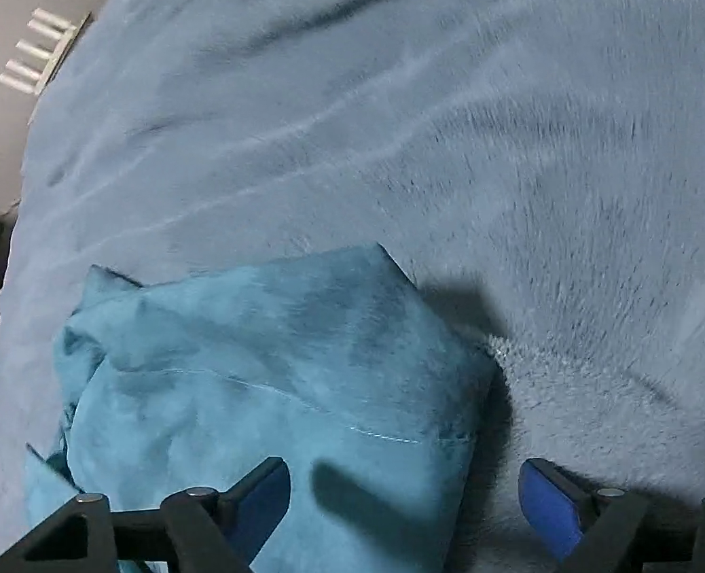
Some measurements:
Operator: Depth to the spot at (503, 26), please. [millimeters] A rough figure will do. Digits only.
Robot: 160
Operator: Work out how far the spot at (223, 22) is from the spot at (438, 261). [millimeters] A rough figure will do. Digits only.
Robot: 254
Operator: What is the distance between the spot at (602, 508) and the spot at (16, 287), measured point to point (millimeters)? A rough figure will do. Digits only.
Robot: 835
